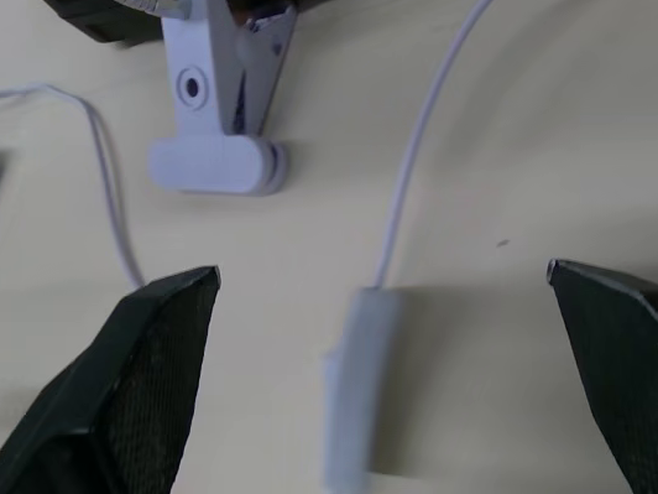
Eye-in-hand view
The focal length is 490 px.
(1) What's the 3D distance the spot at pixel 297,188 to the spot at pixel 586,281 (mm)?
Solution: Approx. 143 mm
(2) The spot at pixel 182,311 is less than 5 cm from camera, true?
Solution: No
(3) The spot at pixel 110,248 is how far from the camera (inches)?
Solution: Approx. 10.6 in
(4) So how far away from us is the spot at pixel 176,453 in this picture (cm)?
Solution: Approx. 7.8 cm
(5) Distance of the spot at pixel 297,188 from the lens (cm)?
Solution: Approx. 21.4 cm
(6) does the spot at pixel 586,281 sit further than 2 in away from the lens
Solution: Yes
